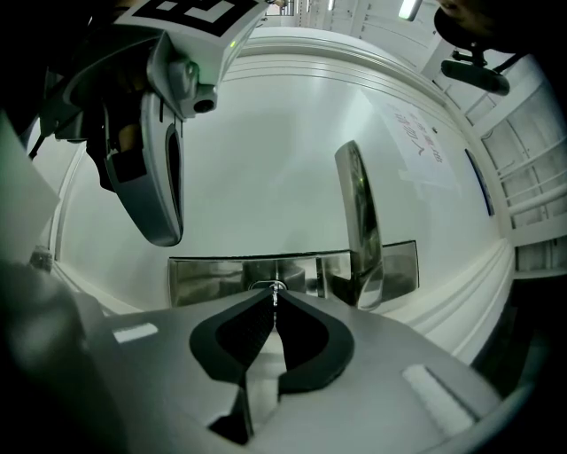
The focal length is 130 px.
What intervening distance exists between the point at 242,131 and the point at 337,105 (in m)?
0.20

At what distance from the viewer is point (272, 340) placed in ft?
0.37

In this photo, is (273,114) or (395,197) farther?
(273,114)

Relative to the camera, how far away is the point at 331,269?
0.432 ft

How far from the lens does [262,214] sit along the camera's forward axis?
0.16 m

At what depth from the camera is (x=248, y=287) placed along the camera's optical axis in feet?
0.43

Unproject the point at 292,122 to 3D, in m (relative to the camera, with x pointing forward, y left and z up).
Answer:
(0.190, -0.019, 0.168)

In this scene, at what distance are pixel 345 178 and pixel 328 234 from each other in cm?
7.7

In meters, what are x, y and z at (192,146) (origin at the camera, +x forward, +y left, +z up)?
(0.181, 0.149, 0.130)

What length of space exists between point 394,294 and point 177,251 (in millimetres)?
291

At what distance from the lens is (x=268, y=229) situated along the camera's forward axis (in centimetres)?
15.5

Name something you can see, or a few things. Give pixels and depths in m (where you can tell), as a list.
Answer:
- key (275, 292)
- plate (208, 278): 0.134 m

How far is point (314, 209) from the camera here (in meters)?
0.16

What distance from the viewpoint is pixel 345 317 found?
2.63 inches

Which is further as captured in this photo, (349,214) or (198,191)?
(198,191)

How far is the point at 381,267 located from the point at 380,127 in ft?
0.95

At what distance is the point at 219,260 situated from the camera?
0.470ft

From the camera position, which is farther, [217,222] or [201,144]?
[201,144]
